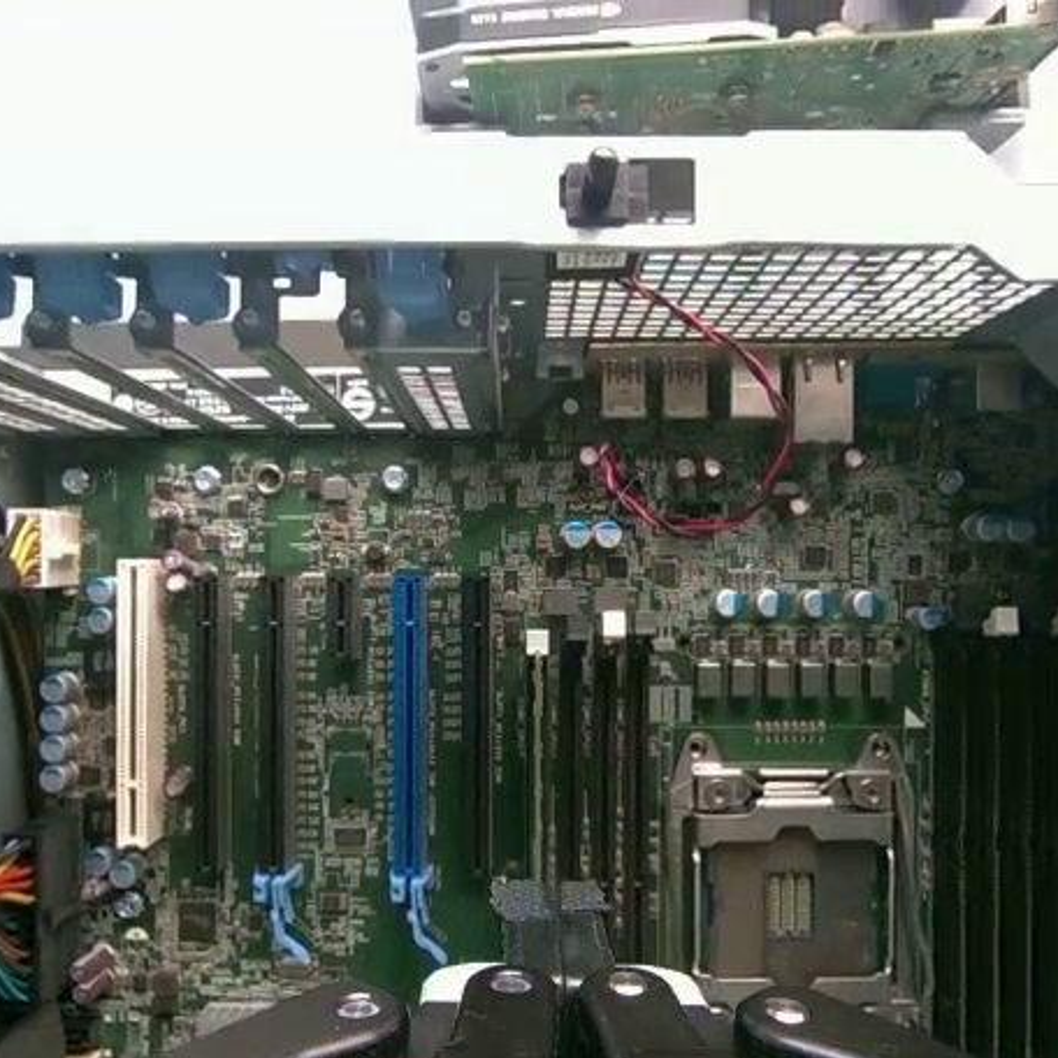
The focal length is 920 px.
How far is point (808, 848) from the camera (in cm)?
27.9
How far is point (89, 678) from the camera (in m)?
0.285
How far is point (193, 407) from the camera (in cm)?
24.4
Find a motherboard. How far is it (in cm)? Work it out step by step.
Position in the image: (400, 678)
Endpoints: (47, 733), (934, 687)
Apparent size = sqrt((934 - 47)**2 + (733 - 687)**2) = 888 px
True size ~ 27.4 cm
Depth = focal length * true size / apparent size = 920 * 27.4 / 888 = 28.4 cm
